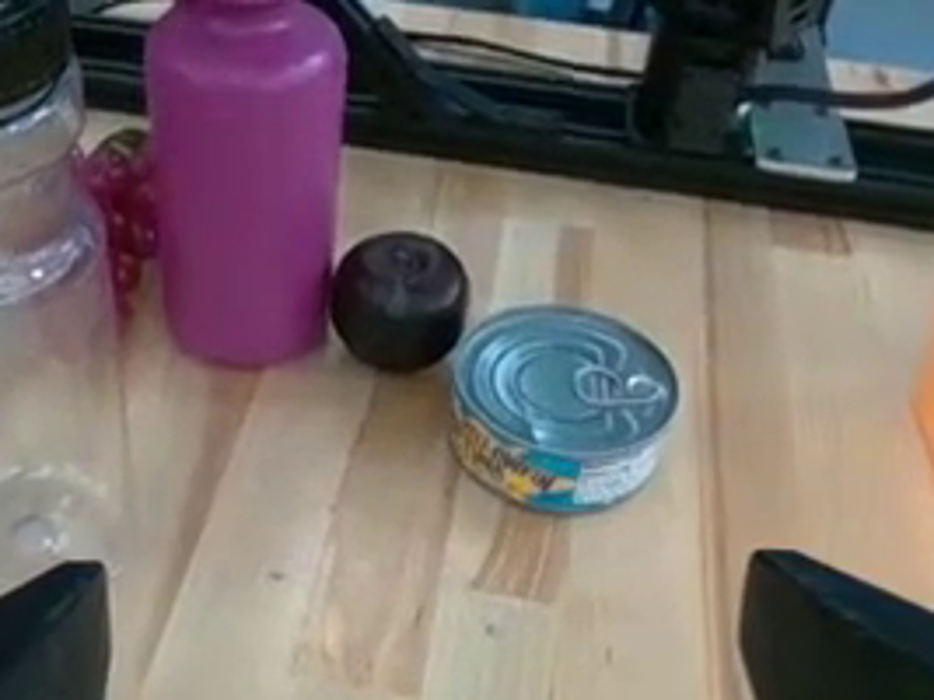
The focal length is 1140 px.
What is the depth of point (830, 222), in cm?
57.8
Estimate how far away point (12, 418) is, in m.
0.32
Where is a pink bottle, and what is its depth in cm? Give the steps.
Pixel: (246, 50)
Edges: (148, 103), (344, 103)
Span in the image = 344 - 148 = 196 px
Physical span ~ 7.0 cm
Depth = focal length * physical span / span in the image = 1140 * 7.0 / 196 = 40.7 cm
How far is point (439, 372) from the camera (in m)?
0.48
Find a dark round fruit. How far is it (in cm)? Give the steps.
Pixel: (400, 278)
Edges: (387, 370), (409, 235)
Span in the image = sqrt((409 - 387)**2 + (370 - 235)**2) = 137 px
Physical span ~ 5.5 cm
Depth = focal length * physical span / span in the image = 1140 * 5.5 / 137 = 45.8 cm
